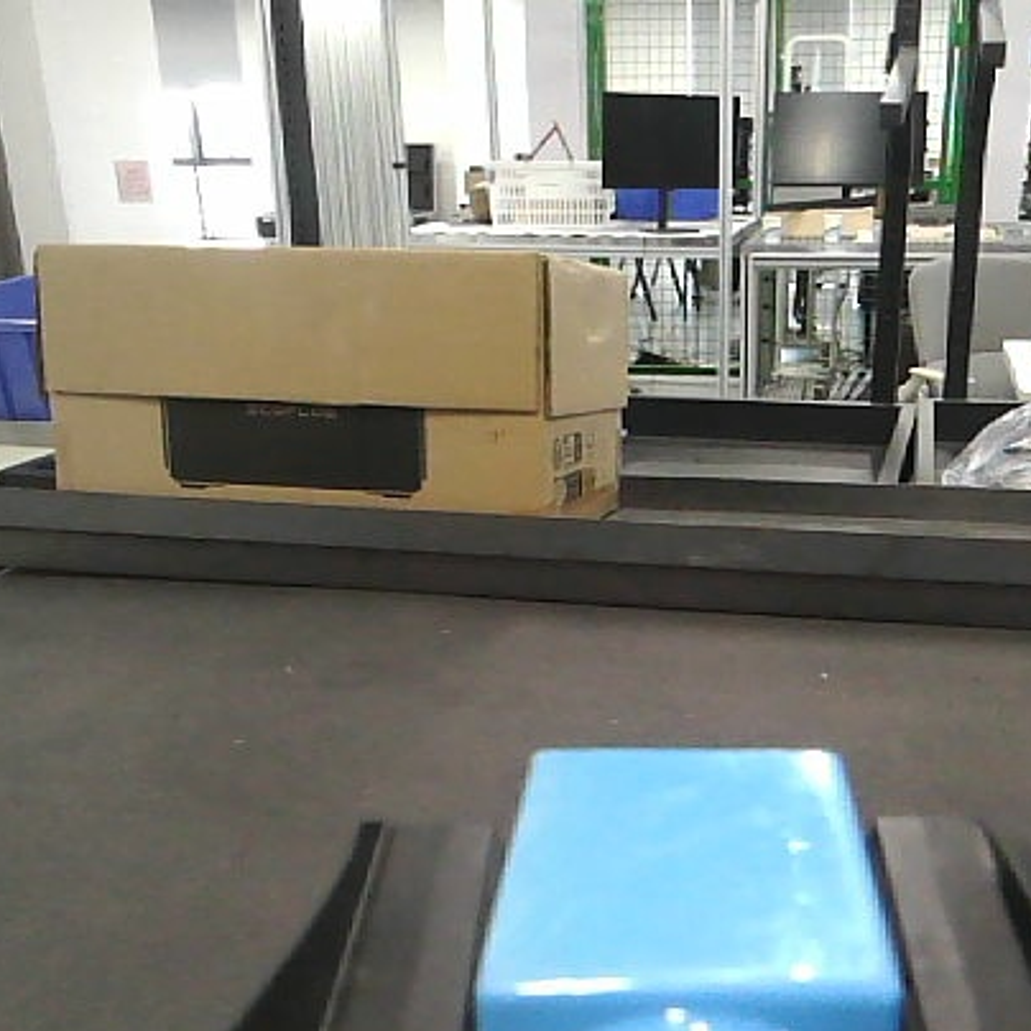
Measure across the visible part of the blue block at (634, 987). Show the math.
Real size ≈ 3.2 cm
Edge pixels: (478, 987), (902, 987)
Size in pixels = 902 - 478 = 424 px
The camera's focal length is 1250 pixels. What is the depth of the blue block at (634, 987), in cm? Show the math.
Distance from the camera = focal length · real size / size in pixels = 1250 · 3.2 / 424 = 9.4 cm
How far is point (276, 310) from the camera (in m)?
1.065
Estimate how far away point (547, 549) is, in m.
1.057
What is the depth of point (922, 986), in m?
0.108
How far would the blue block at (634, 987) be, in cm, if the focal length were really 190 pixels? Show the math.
Distance from the camera = focal length · real size / size in pixels = 190 · 3.2 / 424 = 1.4 cm
